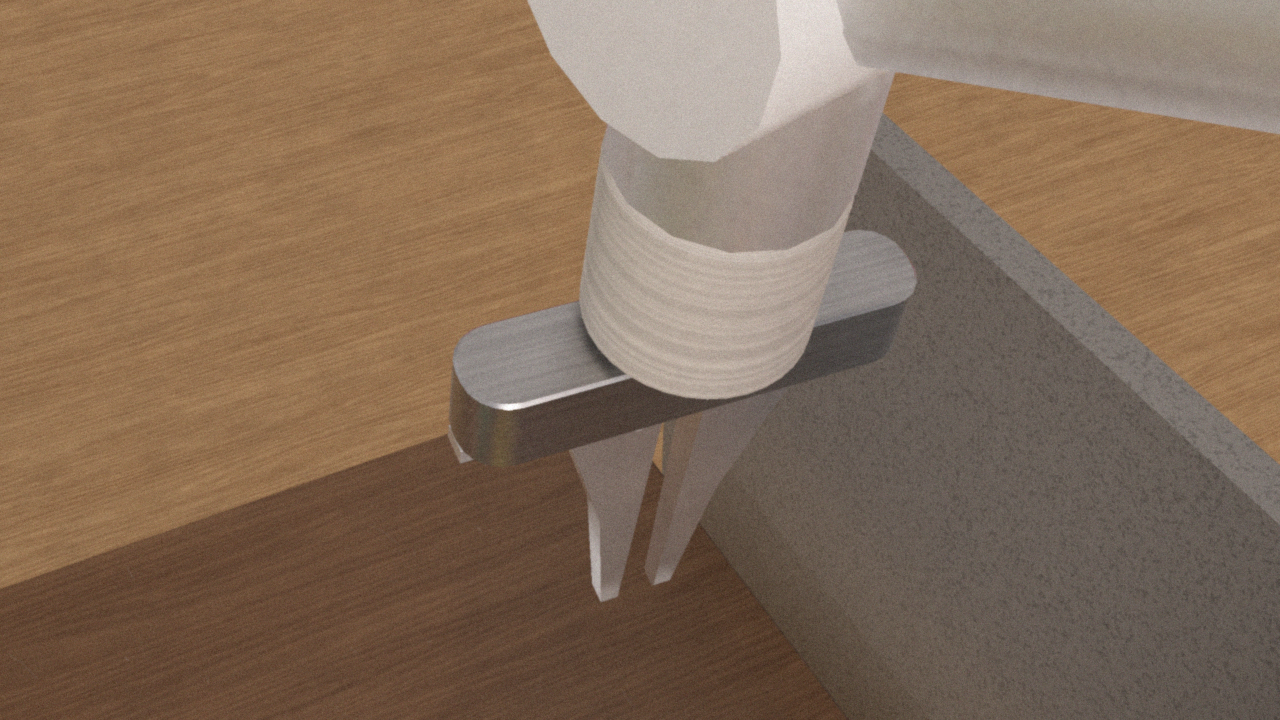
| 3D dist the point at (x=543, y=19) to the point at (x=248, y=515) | 592 mm. |
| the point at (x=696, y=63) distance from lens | 319 mm. |
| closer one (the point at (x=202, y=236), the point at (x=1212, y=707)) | The point at (x=1212, y=707). |
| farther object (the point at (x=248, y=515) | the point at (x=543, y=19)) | The point at (x=248, y=515). |
